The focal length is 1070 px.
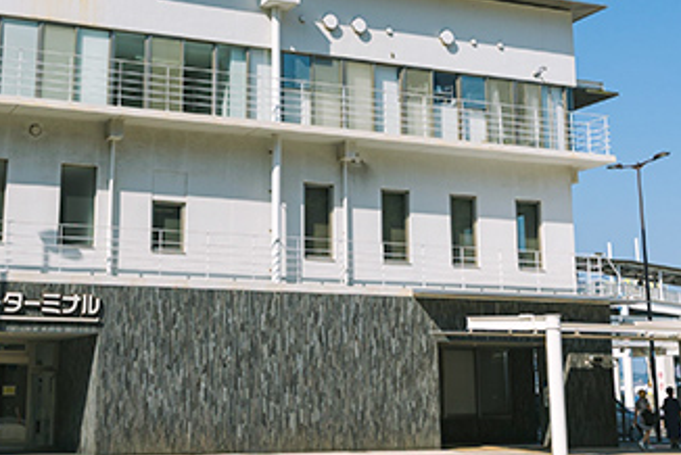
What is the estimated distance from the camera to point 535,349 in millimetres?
31300

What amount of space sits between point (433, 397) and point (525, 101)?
30.1 feet

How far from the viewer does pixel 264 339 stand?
2647cm

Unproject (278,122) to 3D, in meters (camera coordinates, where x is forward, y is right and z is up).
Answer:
(27.54, -1.60, 2.74)

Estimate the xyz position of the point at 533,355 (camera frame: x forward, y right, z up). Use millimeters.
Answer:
(31444, 5463, -3596)

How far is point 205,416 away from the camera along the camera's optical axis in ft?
84.4

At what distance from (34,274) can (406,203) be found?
10523 mm

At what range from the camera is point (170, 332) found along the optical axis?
25.4 m

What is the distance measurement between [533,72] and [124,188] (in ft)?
42.2

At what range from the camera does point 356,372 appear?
90.4 feet

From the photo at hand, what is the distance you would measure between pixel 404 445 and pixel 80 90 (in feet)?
39.9

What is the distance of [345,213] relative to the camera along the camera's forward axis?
94.3ft

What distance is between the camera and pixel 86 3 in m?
26.1

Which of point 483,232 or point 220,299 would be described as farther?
point 483,232

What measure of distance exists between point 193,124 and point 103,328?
18.1 feet

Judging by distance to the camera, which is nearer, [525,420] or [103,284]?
[103,284]

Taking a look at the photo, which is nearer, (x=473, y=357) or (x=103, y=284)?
(x=103, y=284)

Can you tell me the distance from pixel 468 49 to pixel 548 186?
4.67m

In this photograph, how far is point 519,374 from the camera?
104 ft

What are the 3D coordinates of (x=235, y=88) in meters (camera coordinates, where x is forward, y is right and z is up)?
(27.71, -2.77, 3.64)

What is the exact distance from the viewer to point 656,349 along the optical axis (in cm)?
4007
